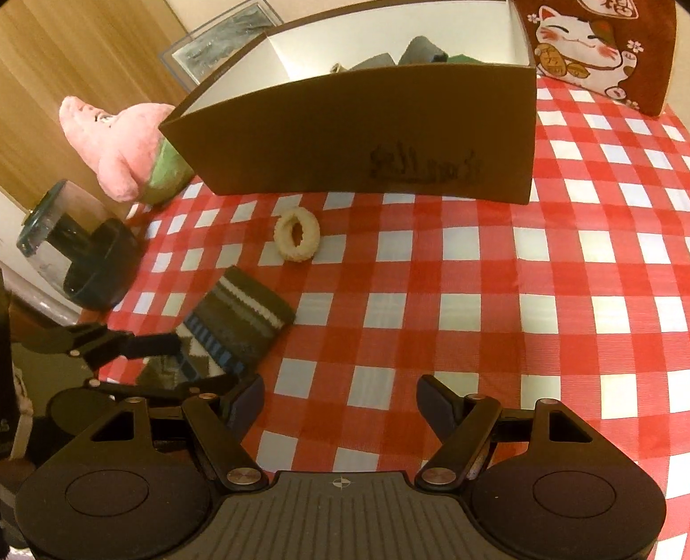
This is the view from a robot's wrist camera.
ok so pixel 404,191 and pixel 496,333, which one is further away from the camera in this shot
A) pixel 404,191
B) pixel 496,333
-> A) pixel 404,191
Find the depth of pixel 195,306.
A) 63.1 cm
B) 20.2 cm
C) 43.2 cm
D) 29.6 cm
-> D) 29.6 cm
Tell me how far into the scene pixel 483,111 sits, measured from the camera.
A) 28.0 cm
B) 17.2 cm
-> B) 17.2 cm
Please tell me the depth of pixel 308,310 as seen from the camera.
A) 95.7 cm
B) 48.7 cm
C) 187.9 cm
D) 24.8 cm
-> D) 24.8 cm
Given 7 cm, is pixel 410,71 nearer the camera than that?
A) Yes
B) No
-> B) No
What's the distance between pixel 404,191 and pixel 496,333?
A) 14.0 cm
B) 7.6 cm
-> A) 14.0 cm
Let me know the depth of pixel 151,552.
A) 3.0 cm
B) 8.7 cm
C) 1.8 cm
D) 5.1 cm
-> A) 3.0 cm
